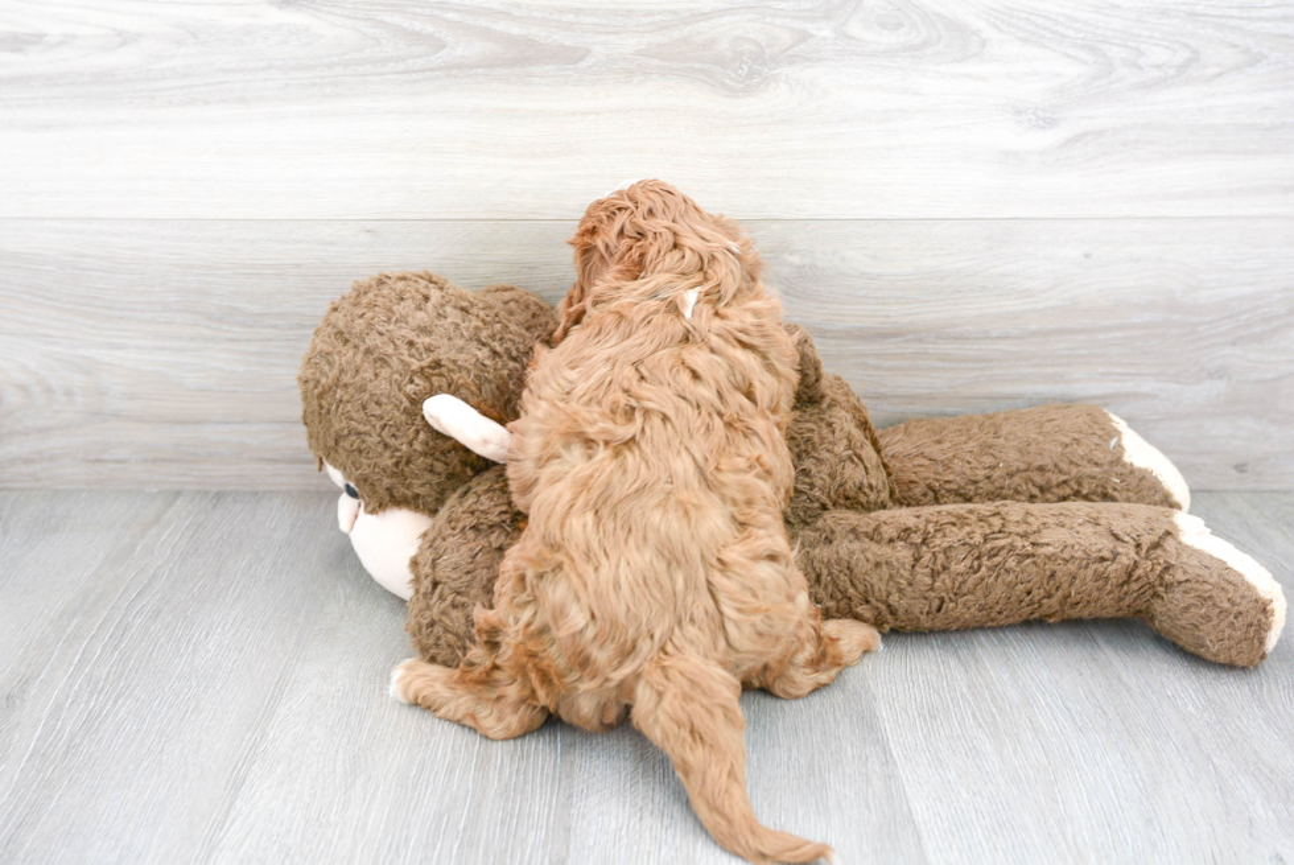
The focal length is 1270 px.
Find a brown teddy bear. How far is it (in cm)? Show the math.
Location: (841, 511)
Edges: (306, 412), (1277, 584)
Size in pixels = √((1277 - 306)² + (584 - 412)²) = 986 px
Physical size ≈ 62.0 cm
Distance = focal length · physical size / size in pixels = 1270 · 62.0 / 986 = 79.9 cm
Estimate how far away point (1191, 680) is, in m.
0.783
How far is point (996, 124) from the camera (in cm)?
88.2
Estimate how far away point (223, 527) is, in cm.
96.6
